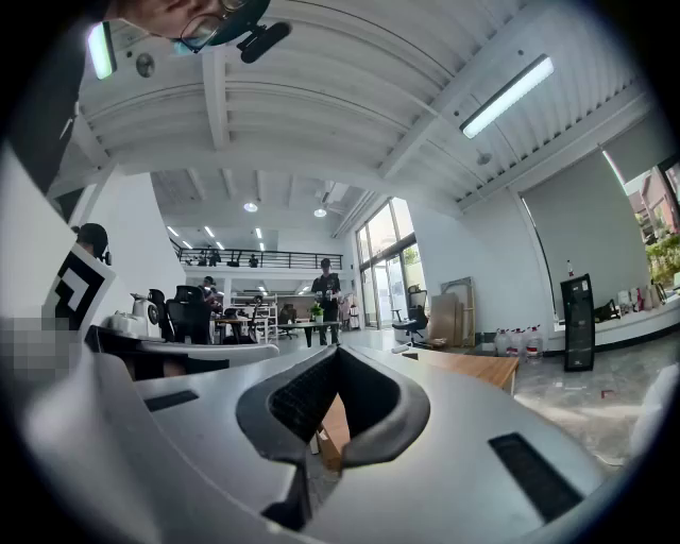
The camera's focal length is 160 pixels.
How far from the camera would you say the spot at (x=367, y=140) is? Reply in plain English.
The distance from the camera to the spot at (x=367, y=140) is 1.47 m.

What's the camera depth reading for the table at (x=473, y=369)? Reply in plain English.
The range from the camera to the table at (x=473, y=369) is 0.64 m.

